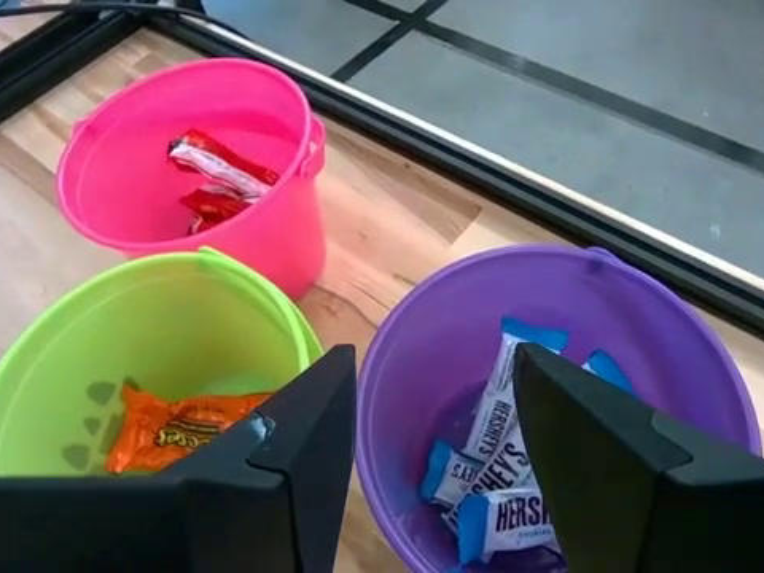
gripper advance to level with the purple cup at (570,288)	0.129 m
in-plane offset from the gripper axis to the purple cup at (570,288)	right: 0.069 m; down: 0.031 m
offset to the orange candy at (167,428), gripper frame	left: 0.139 m; down: 0.120 m; forward: 0.143 m
